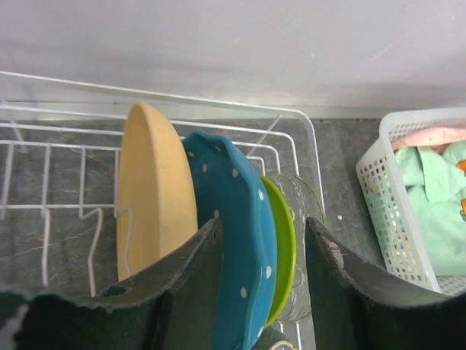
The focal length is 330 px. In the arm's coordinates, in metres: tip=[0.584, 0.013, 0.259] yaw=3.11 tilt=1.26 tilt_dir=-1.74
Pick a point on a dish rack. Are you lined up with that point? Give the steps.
Dish rack: at (27, 225)
Spot straight below the gripper: (176, 272)
Offset right in the image ~ -0.143 m
Offset up in the image ~ 0.037 m
Image right, in the arm's axes = (cos(yaw), sin(yaw)) = (cos(3.11), sin(3.11)) = (-1.000, 0.032)
Image up, in the arm's axes = (-sin(yaw), cos(yaw)) = (-0.032, -1.000)
Move = offset right * image right + offset up * image up = -0.143 * (-1.000, 0.032) + 0.037 * (-0.032, -1.000) = (0.142, -0.042) m
Goal = tip + move = (0.584, 0.013) + (0.142, -0.042) = (0.726, -0.029) m
Length of the move = sqrt(0.142**2 + (-0.042)**2) = 0.148 m
Lined up (within 0.02 m)? 0.148 >= 0.02, so no
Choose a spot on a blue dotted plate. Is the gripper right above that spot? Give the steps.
Blue dotted plate: at (231, 197)
Spot straight below the gripper: (176, 272)
Offset right in the image ~ 0.009 m
Offset up in the image ~ 0.036 m
Image right, in the arm's axes = (cos(yaw), sin(yaw)) = (cos(3.11), sin(3.11)) = (-1.000, 0.032)
Image up, in the arm's axes = (-sin(yaw), cos(yaw)) = (-0.032, -1.000)
Move = offset right * image right + offset up * image up = 0.009 * (-1.000, 0.032) + 0.036 * (-0.032, -1.000) = (-0.010, -0.036) m
Goal = tip + move = (0.584, 0.013) + (-0.010, -0.036) = (0.574, -0.023) m
Length of the move = sqrt((-0.010)**2 + (-0.036)**2) = 0.037 m
Lined up (within 0.02 m)? 0.037 >= 0.02, so no
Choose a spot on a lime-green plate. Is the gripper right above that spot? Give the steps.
Lime-green plate: at (285, 232)
Spot straight below the gripper: (176, 272)
Offset right in the image ~ 0.062 m
Offset up in the image ~ 0.022 m
Image right, in the arm's axes = (cos(yaw), sin(yaw)) = (cos(3.11), sin(3.11)) = (-1.000, 0.032)
Image up, in the arm's axes = (-sin(yaw), cos(yaw)) = (-0.032, -1.000)
Move = offset right * image right + offset up * image up = 0.062 * (-1.000, 0.032) + 0.022 * (-0.032, -1.000) = (-0.063, -0.020) m
Goal = tip + move = (0.584, 0.013) + (-0.063, -0.020) = (0.521, -0.007) m
Length of the move = sqrt((-0.063)**2 + (-0.020)**2) = 0.066 m
Lined up (within 0.02 m)? 0.066 >= 0.02, so no
